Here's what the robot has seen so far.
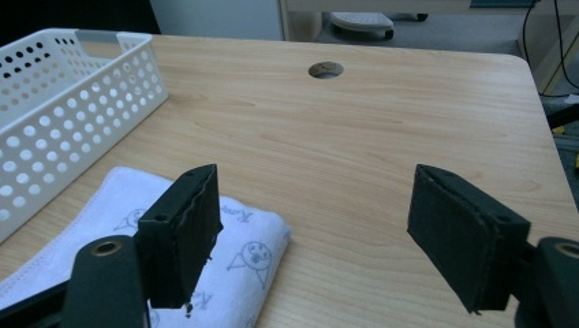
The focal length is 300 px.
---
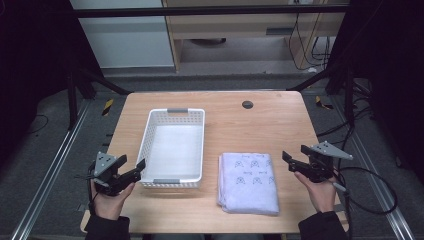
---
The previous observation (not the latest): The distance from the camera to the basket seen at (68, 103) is 283 millimeters.
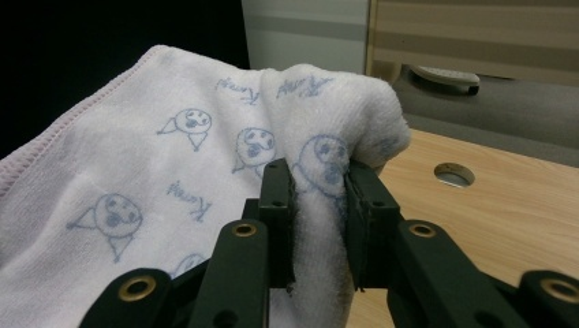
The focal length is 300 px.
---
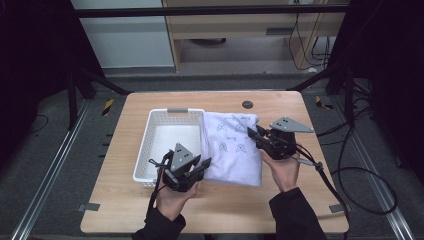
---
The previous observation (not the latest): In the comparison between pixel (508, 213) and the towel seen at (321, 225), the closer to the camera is the towel seen at (321, 225).
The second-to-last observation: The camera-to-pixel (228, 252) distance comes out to 61 millimeters.
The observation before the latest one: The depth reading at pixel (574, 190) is 356 millimeters.
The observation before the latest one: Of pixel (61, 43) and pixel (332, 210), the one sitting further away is pixel (61, 43).
